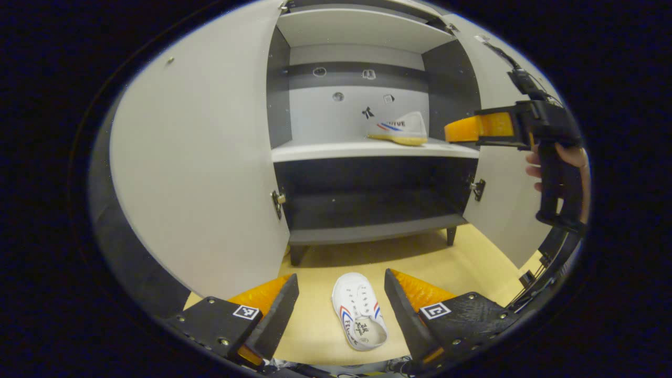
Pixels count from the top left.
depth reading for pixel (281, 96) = 36 cm
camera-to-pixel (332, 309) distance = 29 cm
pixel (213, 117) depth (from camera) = 12 cm
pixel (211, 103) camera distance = 11 cm
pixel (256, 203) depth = 22 cm
